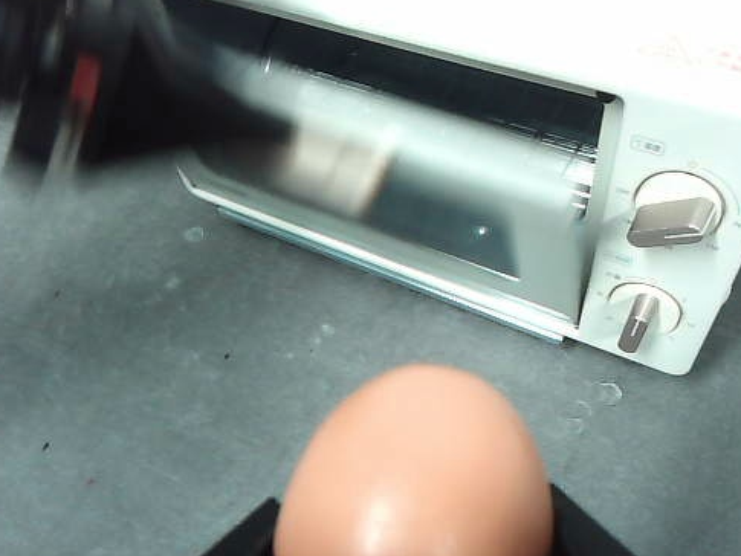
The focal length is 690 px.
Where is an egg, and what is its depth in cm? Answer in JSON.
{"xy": [414, 532], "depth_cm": 8.7}
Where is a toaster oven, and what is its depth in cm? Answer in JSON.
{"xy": [576, 90], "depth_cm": 27.7}
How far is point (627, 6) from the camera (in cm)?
28.3
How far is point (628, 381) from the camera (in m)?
0.420
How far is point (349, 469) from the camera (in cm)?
9.3
